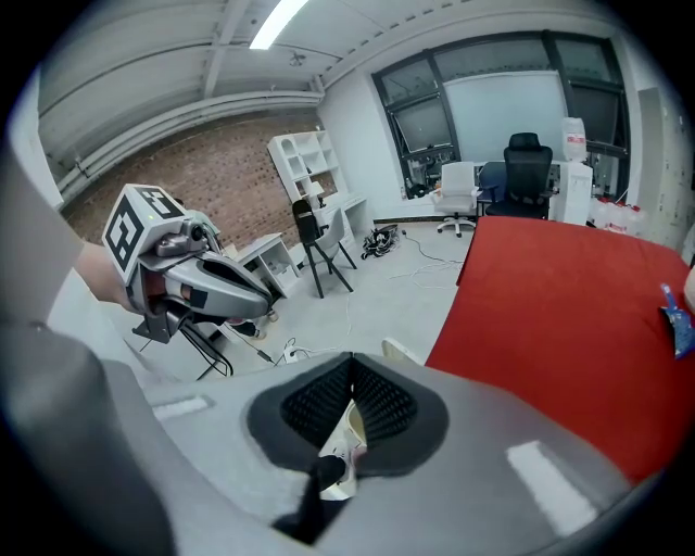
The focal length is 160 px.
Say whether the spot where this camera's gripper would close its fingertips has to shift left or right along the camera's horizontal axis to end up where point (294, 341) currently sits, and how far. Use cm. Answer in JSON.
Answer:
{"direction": "left", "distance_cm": 49.5}

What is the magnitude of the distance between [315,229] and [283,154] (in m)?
1.125

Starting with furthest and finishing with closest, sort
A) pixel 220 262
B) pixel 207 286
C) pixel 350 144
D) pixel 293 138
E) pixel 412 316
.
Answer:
pixel 350 144 → pixel 293 138 → pixel 412 316 → pixel 220 262 → pixel 207 286

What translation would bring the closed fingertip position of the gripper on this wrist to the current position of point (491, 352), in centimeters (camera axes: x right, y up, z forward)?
(18.3, -4.7, 5.0)

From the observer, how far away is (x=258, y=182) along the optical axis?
1934mm

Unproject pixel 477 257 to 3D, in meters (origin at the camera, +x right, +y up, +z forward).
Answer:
(0.273, 0.032, 0.304)

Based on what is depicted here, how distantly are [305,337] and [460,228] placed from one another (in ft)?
7.543

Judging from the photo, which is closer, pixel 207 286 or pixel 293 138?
pixel 207 286

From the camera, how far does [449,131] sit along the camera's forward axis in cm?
169.4

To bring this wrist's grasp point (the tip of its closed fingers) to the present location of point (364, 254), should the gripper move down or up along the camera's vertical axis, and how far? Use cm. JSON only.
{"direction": "up", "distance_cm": 29.0}

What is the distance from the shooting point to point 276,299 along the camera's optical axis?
2.041 meters

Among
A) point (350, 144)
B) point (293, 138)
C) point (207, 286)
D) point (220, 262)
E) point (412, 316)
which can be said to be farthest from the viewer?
point (350, 144)

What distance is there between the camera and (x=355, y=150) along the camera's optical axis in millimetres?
2370

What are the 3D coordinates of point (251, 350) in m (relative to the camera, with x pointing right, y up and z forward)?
(-0.986, -0.764, 1.380)

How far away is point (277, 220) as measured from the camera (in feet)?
7.373

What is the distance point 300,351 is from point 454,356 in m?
1.301

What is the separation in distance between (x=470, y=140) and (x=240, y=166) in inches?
124.04

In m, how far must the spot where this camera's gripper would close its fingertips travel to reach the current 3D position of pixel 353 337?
1.181

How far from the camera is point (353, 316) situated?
137.9 cm

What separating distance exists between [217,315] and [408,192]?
2.988 meters

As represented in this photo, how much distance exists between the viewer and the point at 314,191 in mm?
2059

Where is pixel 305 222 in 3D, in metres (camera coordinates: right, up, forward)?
(-0.659, 0.729, 2.253)

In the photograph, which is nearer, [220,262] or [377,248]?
[220,262]

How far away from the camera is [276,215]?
7.273 feet

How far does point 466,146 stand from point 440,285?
210.7 centimetres

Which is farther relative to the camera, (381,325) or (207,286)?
(381,325)

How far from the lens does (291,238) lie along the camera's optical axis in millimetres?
2451
